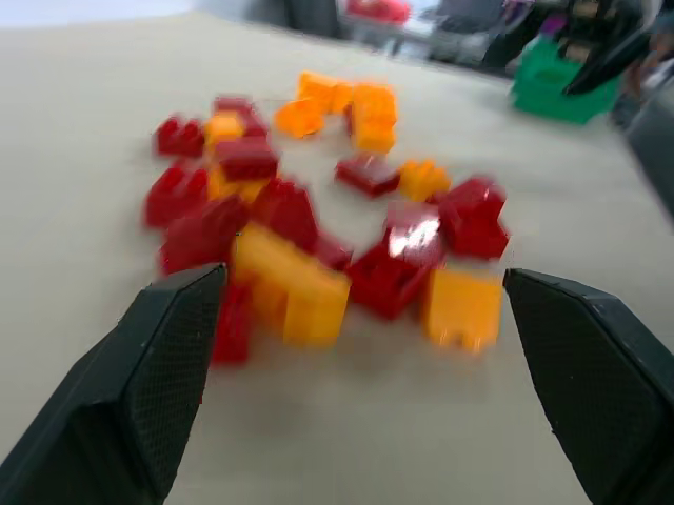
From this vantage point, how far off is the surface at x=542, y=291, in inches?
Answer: Roughly 3.3 in from the viewpoint.
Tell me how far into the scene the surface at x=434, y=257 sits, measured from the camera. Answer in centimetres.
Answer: About 23.3 cm.
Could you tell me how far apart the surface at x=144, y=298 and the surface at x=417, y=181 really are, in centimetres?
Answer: It's about 26.6 cm.
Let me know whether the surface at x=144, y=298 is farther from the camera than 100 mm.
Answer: No
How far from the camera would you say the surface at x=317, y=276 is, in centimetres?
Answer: Looks like 17.7 cm.
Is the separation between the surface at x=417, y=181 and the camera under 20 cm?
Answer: No
